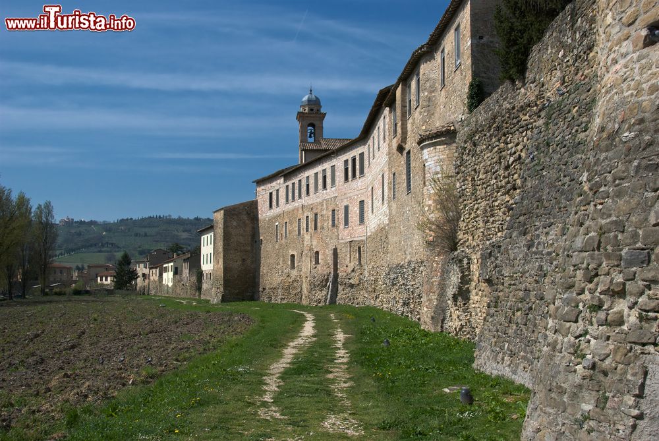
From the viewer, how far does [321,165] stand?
47312 mm

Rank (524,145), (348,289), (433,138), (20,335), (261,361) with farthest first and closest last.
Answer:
(348,289)
(20,335)
(433,138)
(261,361)
(524,145)

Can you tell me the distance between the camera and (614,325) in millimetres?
6082

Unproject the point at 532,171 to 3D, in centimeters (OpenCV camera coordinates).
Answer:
(365, -89, 1122)

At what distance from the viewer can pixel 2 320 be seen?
3475 cm

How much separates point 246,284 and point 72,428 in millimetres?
48962

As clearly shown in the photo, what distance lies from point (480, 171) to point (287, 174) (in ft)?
129

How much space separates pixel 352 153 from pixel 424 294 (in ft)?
76.1

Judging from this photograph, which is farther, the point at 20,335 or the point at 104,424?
the point at 20,335

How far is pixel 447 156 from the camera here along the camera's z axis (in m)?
19.5

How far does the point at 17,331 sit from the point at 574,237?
90.6 ft

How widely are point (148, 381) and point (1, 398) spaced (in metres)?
3.02

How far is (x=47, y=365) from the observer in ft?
59.4

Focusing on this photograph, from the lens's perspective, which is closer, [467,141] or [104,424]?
[104,424]

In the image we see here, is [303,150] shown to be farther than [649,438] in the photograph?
Yes

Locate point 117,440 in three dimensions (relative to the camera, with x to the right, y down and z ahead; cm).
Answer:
(-297, 309, 877)

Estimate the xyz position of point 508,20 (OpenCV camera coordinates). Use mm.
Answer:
(4104, -4580, 14344)

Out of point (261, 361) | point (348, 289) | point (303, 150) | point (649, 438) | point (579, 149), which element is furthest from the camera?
point (303, 150)

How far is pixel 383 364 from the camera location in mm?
14344

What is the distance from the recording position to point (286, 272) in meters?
51.9

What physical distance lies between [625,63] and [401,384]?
23.9ft

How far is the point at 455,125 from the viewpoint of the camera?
771 inches

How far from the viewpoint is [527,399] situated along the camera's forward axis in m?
9.41
